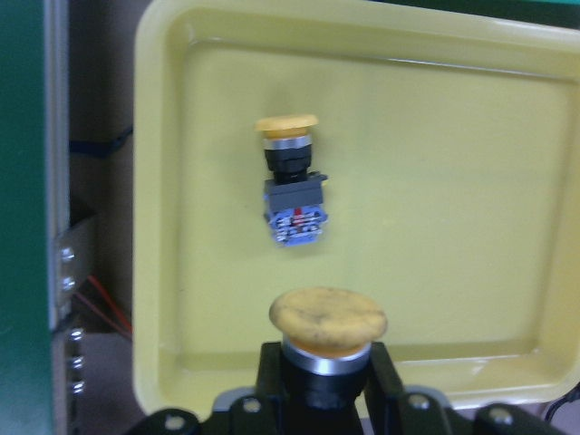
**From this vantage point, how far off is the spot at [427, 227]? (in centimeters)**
30.4 centimeters.

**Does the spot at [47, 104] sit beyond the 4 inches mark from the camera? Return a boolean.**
True

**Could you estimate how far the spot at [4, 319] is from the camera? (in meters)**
0.192 meters.

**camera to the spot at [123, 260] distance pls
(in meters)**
0.269 meters.

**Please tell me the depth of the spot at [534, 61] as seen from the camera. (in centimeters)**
28.1 centimeters.

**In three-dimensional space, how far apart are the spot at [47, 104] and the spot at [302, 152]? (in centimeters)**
13.0 centimeters.

